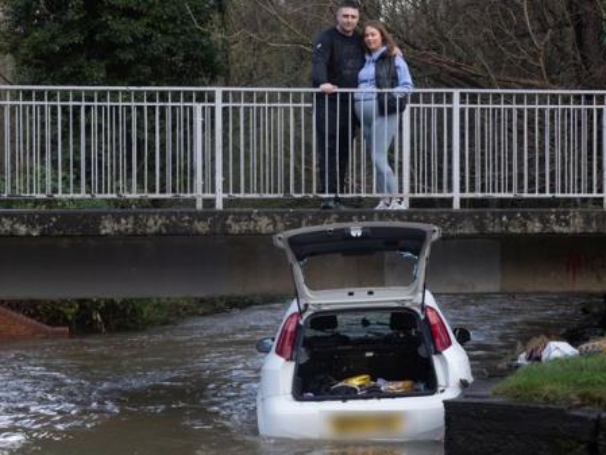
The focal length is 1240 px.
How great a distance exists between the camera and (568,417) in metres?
8.18

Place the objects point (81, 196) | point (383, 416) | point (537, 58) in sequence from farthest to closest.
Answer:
point (537, 58) → point (81, 196) → point (383, 416)

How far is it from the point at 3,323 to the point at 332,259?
12189 millimetres

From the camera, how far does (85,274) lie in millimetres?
12663

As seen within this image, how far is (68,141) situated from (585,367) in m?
6.81

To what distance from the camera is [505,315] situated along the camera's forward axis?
90.1ft

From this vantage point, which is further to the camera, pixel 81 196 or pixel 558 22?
pixel 558 22

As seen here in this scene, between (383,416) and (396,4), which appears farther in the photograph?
(396,4)

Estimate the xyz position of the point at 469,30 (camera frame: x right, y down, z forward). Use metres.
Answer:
(2.95, -3.50, 21.91)

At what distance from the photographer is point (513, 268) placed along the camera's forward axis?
13.0m

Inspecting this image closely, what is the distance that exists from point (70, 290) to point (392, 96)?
3.85 metres

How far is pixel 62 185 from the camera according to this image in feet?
44.4

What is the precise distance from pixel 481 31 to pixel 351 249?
12275 mm

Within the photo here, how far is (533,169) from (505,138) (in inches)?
52.4

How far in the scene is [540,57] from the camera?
68.0 ft

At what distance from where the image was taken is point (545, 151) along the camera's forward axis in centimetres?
1301

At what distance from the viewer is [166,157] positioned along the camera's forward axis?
1278 cm

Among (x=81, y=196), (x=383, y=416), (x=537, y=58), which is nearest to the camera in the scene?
(x=383, y=416)

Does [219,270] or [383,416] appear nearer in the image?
[383,416]

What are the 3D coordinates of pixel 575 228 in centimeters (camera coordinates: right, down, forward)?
(274, 1, 1236)

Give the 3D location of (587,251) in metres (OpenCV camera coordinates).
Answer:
(3.02, 0.26, 13.02)

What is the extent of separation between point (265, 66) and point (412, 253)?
56.6ft

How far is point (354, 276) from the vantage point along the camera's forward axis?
1283 centimetres
